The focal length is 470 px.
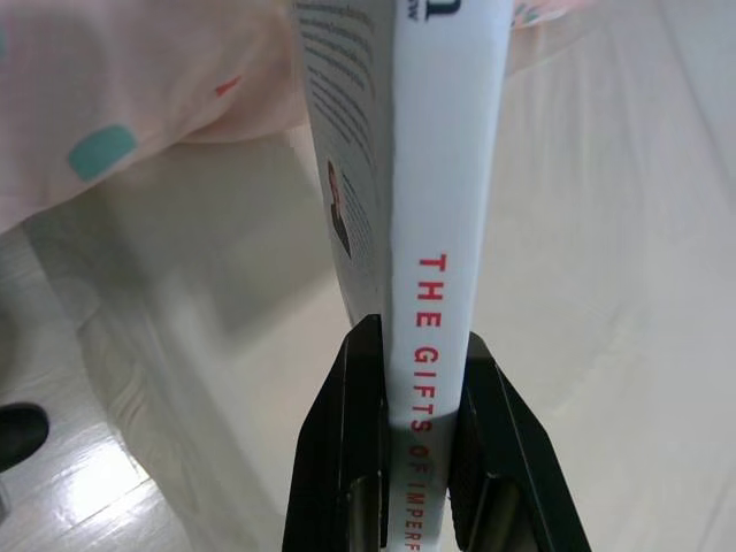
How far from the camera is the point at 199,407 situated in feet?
0.947

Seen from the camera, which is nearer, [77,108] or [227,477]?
[77,108]

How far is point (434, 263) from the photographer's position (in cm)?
6.2

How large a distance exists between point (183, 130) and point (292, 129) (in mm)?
86

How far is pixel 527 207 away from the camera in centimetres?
45.5

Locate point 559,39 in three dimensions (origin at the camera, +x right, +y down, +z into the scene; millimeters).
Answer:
(223, -274, 540)

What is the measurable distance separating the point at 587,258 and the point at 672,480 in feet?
0.843

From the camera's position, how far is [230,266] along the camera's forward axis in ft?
0.964

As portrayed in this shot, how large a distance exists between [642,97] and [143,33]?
0.664 metres

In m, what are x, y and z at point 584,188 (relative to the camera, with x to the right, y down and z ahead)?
(0.242, -0.097, 0.518)

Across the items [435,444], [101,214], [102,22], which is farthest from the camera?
[101,214]

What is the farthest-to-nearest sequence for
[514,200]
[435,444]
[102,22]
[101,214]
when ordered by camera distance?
[514,200] > [101,214] > [102,22] > [435,444]

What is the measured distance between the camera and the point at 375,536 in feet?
0.223

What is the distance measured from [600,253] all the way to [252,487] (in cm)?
42.2

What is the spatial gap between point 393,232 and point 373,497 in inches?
1.43

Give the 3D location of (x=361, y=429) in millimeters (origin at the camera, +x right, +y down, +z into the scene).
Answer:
(-1, 23, 68)

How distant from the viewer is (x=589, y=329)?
1.533ft

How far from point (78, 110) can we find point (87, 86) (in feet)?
0.037

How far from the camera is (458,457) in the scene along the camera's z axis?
0.075m

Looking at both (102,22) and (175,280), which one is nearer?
(102,22)

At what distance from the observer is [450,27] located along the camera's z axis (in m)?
0.052

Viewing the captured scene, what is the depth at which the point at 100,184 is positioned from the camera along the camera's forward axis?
266 millimetres

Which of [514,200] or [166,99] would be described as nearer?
[166,99]
